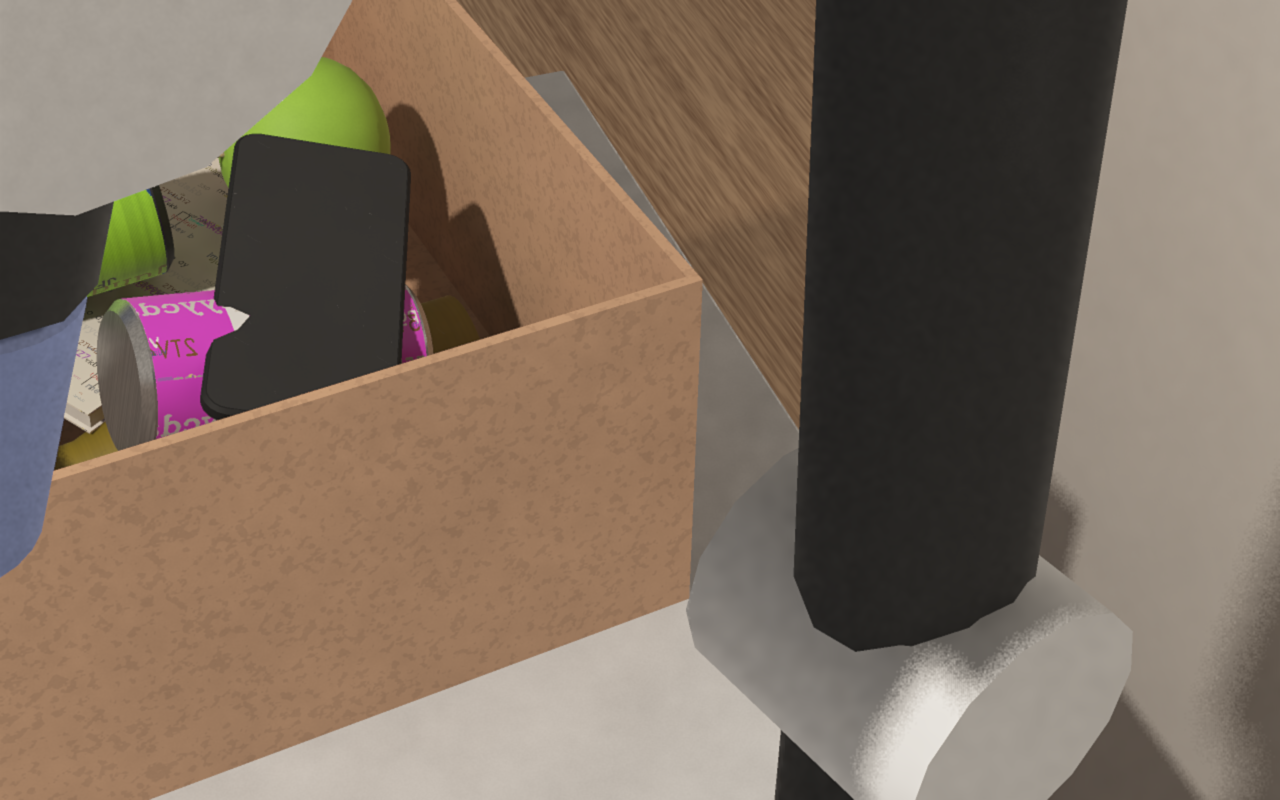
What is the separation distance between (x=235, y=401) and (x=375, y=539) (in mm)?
76

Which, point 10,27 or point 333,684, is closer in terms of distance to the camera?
point 10,27

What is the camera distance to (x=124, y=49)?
25.5 cm

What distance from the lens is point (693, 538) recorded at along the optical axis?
0.88 metres

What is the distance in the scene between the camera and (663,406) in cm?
77.1

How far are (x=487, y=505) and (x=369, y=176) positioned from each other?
17.3cm

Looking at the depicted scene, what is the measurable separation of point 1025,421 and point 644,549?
0.36 meters

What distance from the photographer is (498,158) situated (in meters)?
0.89

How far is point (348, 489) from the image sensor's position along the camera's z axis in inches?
28.28

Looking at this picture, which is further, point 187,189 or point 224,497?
point 187,189

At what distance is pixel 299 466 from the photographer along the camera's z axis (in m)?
0.70

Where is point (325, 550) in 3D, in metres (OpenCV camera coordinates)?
(-0.115, 0.055, 0.731)

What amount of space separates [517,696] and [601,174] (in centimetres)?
21.2

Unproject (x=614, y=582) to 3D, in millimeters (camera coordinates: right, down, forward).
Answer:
(-10, 75, 821)

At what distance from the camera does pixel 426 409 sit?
713 millimetres

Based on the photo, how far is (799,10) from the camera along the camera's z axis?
2.45 metres

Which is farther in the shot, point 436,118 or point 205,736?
point 436,118
